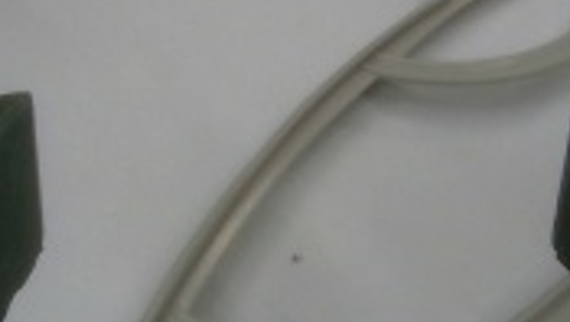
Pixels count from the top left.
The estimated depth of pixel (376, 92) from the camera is 22.8 cm.
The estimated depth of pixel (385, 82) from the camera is 23.0 cm.
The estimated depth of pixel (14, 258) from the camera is 8.9 cm.
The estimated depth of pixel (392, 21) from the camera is 24.5 cm.
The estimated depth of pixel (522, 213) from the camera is 20.5 cm.
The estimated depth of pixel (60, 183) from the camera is 20.9 cm.
